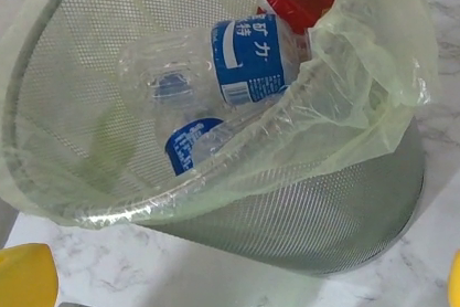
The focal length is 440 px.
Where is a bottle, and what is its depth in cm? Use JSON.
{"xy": [232, 64], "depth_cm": 29.7}
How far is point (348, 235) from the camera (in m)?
0.328
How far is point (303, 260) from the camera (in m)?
0.337
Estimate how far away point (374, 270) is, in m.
0.397
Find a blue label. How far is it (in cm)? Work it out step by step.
Pixel: (180, 143)
Endpoints: (172, 165), (203, 118)
Size in the image = √((203 - 172)² + (165 - 118)²) = 56 px
Actual size ≈ 4.4 cm
Distance from the camera = focal length × actual size / size in the image = 440 × 4.4 / 56 = 34.6 cm
